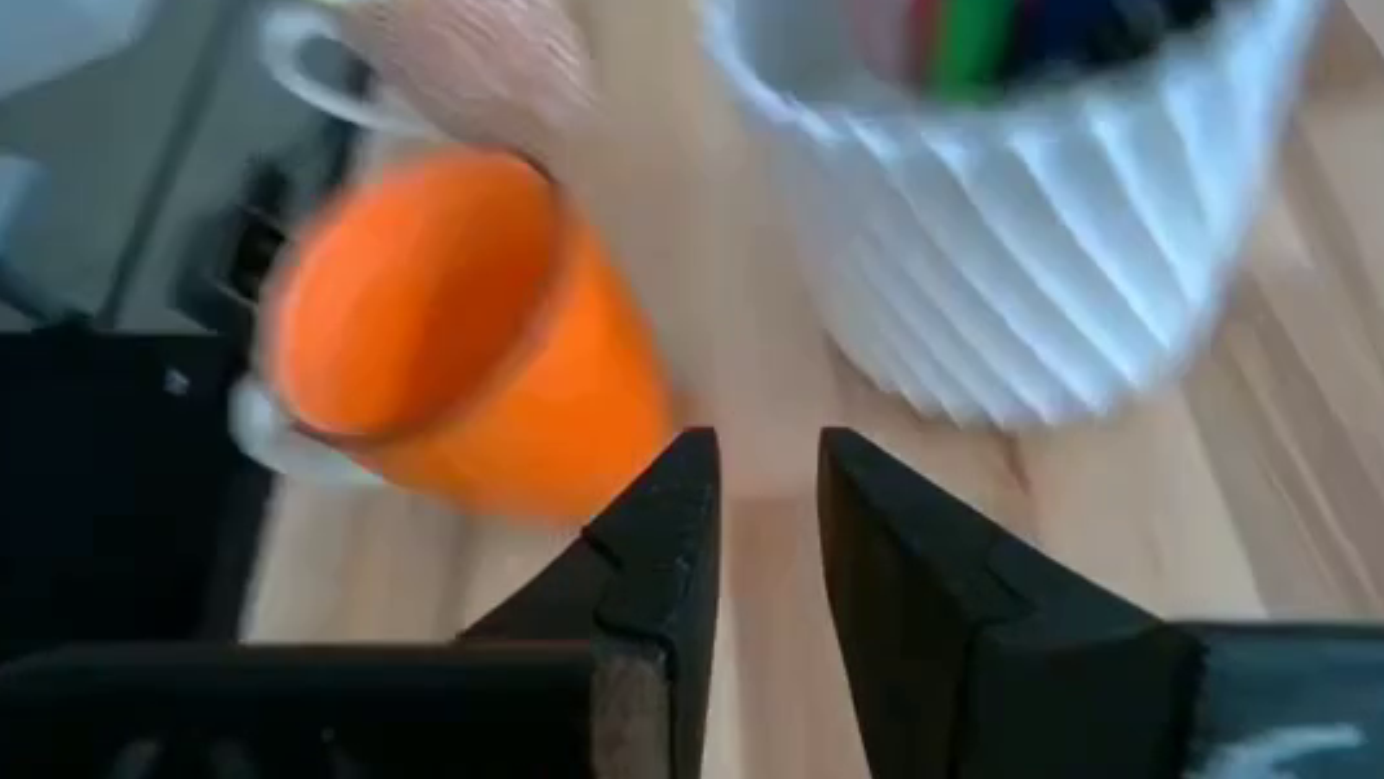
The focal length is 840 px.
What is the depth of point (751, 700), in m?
0.229
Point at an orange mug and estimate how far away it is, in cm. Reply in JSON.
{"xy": [456, 335], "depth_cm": 26.7}
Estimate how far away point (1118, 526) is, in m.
0.219
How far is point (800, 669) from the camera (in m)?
0.229
